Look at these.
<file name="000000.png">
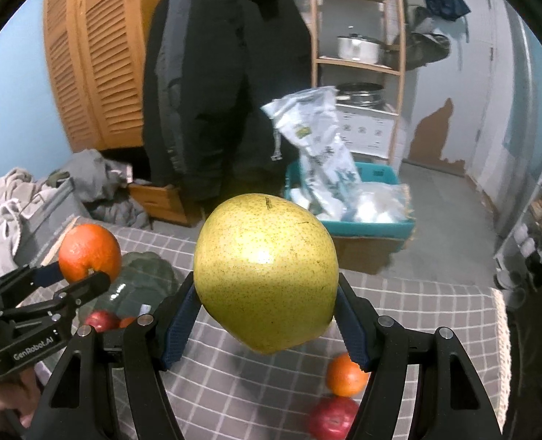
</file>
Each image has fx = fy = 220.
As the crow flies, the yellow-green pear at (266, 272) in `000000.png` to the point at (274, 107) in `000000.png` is 47.1 cm.
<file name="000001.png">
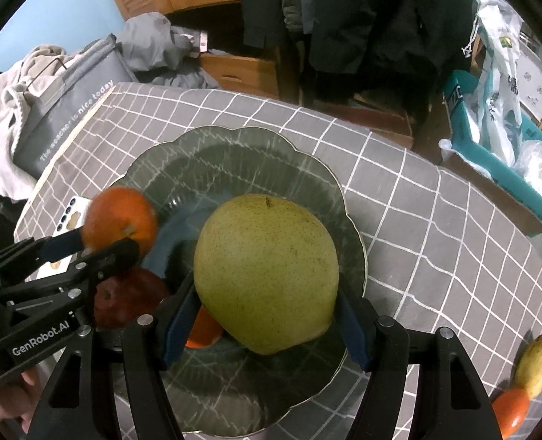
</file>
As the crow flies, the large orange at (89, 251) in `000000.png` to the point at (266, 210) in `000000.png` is 14.7 cm.
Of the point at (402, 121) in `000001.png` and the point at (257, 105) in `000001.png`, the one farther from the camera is the point at (402, 121) in `000001.png`.
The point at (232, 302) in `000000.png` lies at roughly 8.5 cm from the camera.
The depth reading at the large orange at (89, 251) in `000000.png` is 13.2 cm.
